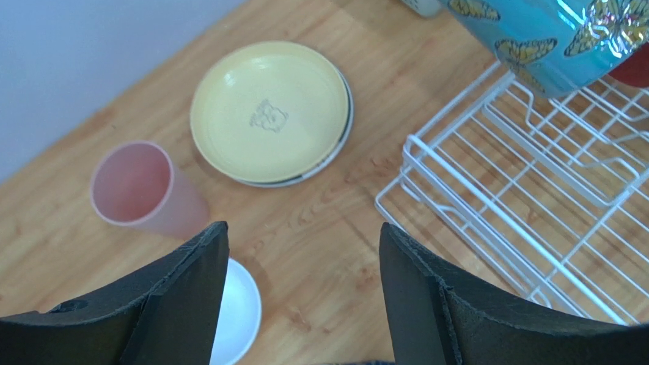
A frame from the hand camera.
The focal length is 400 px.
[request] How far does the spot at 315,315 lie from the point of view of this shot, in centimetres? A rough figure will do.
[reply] Roughly 44 centimetres from the viewpoint.
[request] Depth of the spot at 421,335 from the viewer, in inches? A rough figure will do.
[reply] The spot at 421,335 sits about 4 inches away.
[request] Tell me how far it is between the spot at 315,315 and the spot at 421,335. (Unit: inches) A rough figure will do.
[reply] That's roughly 14 inches.
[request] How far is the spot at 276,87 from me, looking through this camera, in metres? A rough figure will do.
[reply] I'd say 0.53 metres.
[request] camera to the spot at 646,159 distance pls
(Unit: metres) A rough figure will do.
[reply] Depth: 0.46 metres.
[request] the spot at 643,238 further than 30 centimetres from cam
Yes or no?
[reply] Yes.
